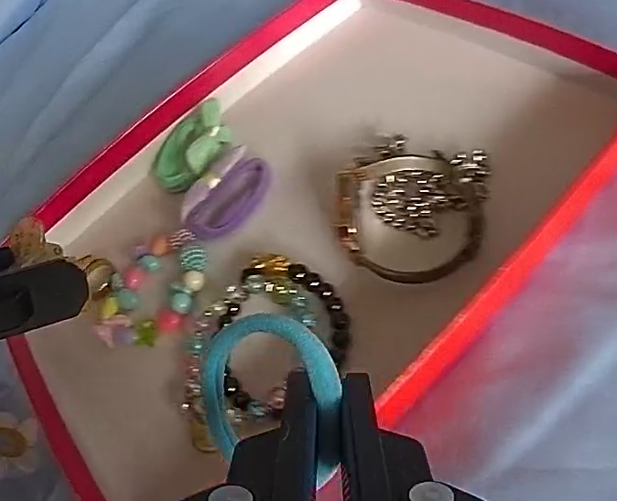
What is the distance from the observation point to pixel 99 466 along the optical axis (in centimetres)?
20.9

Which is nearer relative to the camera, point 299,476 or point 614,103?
point 299,476

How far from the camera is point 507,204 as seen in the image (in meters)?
0.219

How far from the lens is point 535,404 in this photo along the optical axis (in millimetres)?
165

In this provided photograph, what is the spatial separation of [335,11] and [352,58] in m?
0.047

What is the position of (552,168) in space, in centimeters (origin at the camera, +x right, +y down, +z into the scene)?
(10.3, -3.5, 22.1)

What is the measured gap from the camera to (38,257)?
179mm

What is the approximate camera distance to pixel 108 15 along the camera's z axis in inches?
20.39

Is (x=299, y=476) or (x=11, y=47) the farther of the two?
(x=11, y=47)

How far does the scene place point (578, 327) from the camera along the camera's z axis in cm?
17.7

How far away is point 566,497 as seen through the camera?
14.2 cm

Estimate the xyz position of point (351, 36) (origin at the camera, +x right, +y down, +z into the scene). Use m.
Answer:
(0.026, -0.130, 0.324)

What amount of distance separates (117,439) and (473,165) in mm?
187

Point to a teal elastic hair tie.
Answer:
[259,348]

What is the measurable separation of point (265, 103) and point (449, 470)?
0.225 m

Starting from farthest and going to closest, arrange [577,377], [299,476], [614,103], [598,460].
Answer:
[614,103], [577,377], [598,460], [299,476]

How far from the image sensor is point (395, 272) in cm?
21.1

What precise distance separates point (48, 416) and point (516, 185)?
217 millimetres
